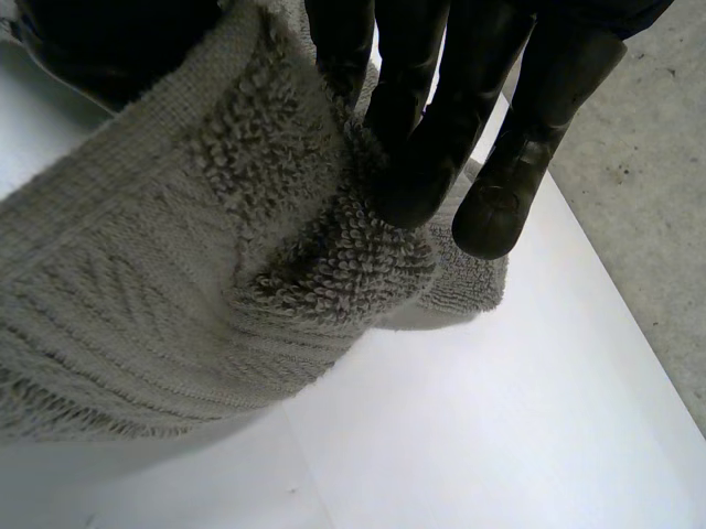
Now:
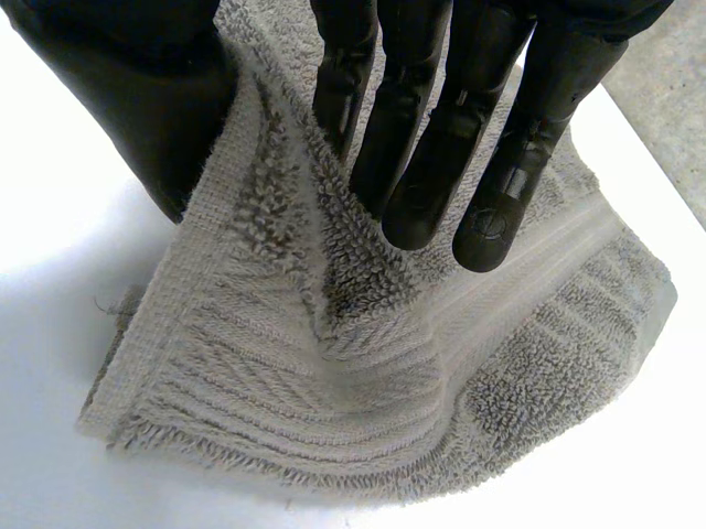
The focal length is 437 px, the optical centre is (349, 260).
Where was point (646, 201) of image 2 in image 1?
[541, 218]
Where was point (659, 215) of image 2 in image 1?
[551, 231]
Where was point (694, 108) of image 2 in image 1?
[586, 135]
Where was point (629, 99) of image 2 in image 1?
hidden
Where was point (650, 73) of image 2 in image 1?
hidden
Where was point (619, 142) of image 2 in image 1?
hidden
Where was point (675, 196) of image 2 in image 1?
[569, 215]
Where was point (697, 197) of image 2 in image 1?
[588, 217]
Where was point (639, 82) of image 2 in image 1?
hidden
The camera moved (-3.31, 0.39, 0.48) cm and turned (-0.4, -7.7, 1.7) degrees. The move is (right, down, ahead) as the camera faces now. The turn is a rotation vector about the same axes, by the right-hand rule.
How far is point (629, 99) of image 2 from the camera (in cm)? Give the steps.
Same point in image 1: hidden, so can't triangulate
Depth by eye ≈ 56.0 cm
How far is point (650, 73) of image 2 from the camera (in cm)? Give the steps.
Same point in image 1: hidden, so can't triangulate
Depth by eye ≈ 53.9 cm
